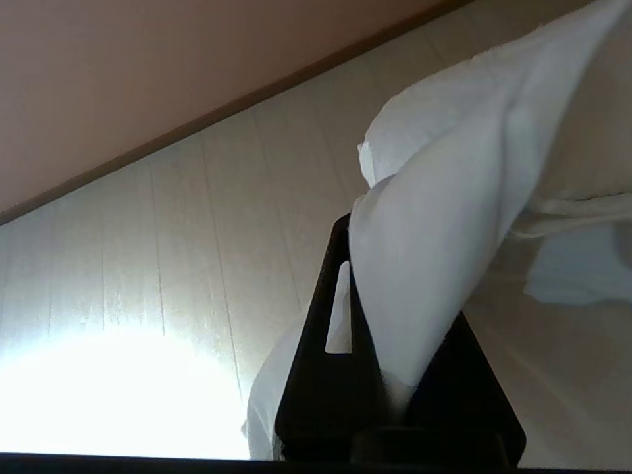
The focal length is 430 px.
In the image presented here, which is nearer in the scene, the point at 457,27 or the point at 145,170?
the point at 457,27

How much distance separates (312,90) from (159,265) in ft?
2.439

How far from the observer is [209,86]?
136.5cm

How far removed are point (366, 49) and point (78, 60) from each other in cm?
82.5

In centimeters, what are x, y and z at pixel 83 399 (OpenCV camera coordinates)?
(-66.7, 46.7, 125.0)

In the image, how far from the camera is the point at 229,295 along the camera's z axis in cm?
122.3

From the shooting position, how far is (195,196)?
1.437 metres

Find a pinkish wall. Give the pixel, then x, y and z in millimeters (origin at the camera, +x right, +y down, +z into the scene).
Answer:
[45,79], at (-748, -437, 1224)

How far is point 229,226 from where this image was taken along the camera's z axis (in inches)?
52.16

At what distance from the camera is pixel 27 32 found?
1.104m

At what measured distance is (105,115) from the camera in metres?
1.375

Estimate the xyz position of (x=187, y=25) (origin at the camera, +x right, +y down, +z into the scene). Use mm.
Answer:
(-342, -569, 1173)

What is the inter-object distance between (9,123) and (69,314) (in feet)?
2.043

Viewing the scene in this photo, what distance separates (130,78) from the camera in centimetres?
127.7

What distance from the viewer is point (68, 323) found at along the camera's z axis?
4.758ft

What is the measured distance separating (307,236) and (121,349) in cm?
66.7

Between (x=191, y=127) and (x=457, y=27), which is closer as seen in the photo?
(x=457, y=27)

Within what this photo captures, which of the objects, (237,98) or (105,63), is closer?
(105,63)

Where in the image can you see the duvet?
[440,198]
